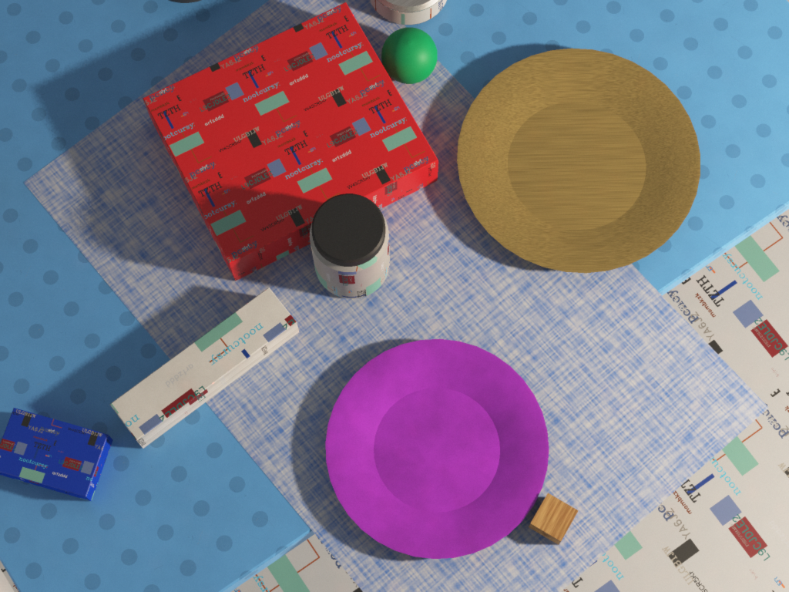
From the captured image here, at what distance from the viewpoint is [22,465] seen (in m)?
1.35

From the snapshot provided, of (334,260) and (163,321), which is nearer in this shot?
(334,260)

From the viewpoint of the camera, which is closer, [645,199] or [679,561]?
[645,199]

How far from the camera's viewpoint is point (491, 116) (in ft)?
4.81

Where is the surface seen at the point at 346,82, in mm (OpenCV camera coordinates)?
(-47, -210, 1437)

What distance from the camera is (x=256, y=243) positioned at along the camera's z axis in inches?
54.59

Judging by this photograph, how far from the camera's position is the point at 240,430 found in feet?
4.54

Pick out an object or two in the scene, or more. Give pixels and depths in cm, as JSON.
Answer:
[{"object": "plate", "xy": [437, 449], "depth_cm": 137.4}]

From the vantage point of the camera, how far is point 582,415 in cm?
138.7

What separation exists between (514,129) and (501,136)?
16 millimetres

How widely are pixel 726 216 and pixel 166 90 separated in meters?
0.57

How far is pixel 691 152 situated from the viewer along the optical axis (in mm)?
1447

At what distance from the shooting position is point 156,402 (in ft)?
4.45

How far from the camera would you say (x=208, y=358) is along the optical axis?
136.9 centimetres

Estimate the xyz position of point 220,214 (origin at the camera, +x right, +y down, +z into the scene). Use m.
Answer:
(-0.166, -0.078, 1.396)

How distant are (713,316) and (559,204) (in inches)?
28.81

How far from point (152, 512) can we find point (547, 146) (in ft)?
1.73

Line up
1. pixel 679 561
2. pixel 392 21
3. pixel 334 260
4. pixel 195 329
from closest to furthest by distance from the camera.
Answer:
pixel 334 260
pixel 195 329
pixel 392 21
pixel 679 561
